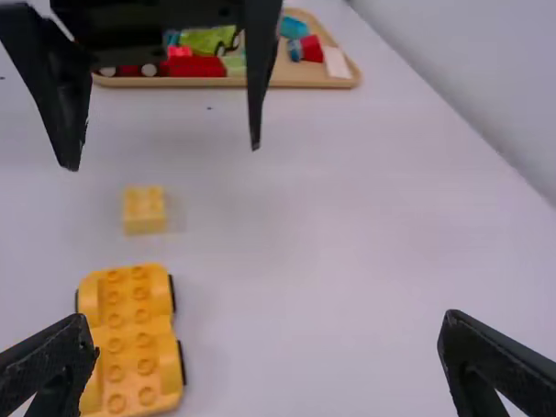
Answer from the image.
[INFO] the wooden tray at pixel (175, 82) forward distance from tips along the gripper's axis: 39.1cm
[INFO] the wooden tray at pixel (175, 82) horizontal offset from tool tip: 11.1cm to the left
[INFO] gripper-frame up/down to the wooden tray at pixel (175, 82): 1.2cm up
